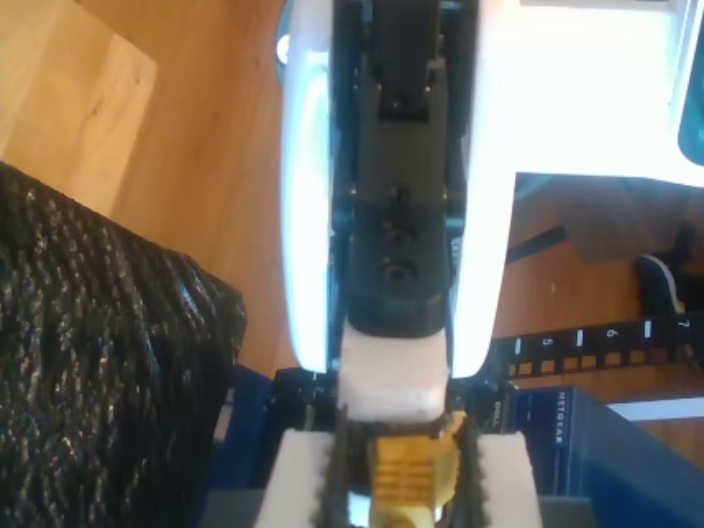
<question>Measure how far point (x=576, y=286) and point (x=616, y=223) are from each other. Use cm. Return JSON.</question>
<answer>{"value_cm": 21.2}</answer>
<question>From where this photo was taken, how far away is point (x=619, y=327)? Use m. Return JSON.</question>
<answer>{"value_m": 0.592}</answer>
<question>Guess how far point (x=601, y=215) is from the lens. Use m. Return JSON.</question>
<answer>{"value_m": 2.636}</answer>
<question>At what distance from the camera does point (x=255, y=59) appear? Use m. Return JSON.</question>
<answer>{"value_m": 2.086}</answer>
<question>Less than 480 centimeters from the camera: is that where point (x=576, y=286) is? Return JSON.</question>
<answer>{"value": true}</answer>
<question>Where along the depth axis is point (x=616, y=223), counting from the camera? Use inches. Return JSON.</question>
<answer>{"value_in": 103.9}</answer>
